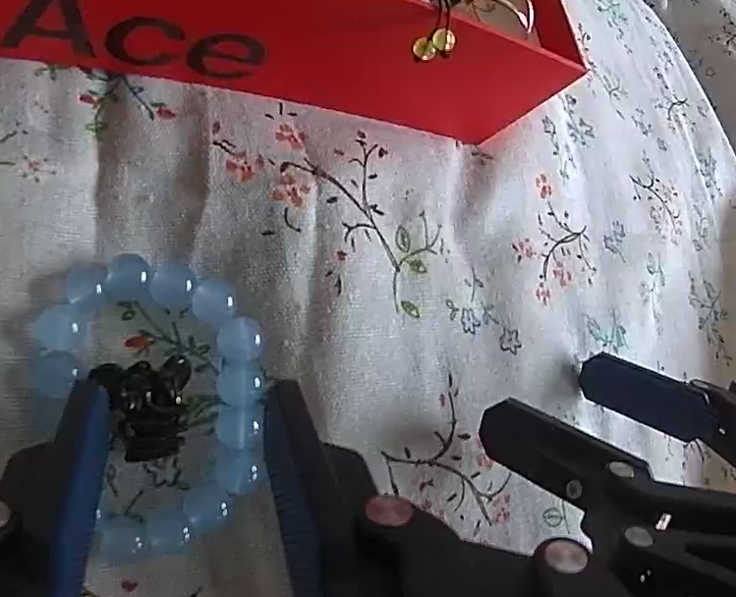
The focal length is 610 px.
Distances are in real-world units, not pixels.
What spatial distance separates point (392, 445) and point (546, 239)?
11.4cm

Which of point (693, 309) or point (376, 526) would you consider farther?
point (693, 309)

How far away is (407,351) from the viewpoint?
0.177 metres

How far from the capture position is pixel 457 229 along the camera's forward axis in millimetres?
205

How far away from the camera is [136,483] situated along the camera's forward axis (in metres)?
0.129

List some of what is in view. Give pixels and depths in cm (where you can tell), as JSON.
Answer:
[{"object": "black charm", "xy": [146, 410], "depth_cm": 12.6}, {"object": "pale blue bead bracelet", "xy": [208, 496]}, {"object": "open red box", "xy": [208, 23], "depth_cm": 13.7}]

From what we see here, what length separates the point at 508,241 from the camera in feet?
0.719

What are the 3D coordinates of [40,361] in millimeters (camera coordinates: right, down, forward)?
(-73, 16, 122)

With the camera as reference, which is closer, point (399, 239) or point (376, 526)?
point (376, 526)

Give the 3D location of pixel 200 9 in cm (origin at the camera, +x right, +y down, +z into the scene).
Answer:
(-3.8, -7.1, 13.1)

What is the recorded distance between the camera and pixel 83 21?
126 mm

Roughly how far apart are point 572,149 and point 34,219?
22.9 centimetres

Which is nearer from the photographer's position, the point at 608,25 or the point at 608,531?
the point at 608,531

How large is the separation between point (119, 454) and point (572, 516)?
0.157 metres

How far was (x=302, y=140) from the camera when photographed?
6.91 inches

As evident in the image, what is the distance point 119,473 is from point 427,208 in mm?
124

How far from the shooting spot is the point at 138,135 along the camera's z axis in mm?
151

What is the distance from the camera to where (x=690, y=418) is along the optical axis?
0.196 meters
